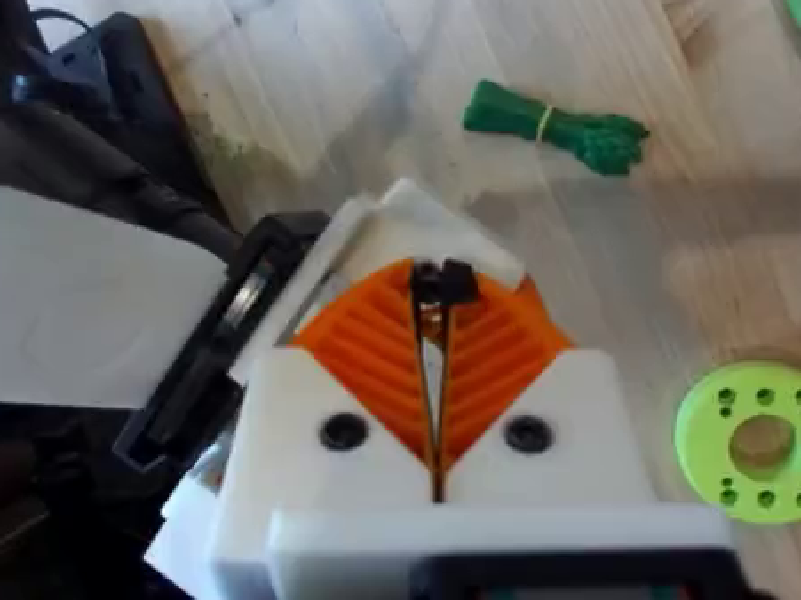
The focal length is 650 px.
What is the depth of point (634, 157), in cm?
35.5
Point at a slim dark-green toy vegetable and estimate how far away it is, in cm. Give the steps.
Pixel: (551, 125)
Opposite edges: (466, 107), (641, 152)
Apparent size = √((641 - 466)² + (152 - 107)²) = 181 px
Real size ≈ 10.0 cm
Depth = focal length × real size / apparent size = 650 × 10.0 / 181 = 35.9 cm
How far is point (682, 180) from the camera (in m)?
0.372
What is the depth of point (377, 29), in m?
0.402
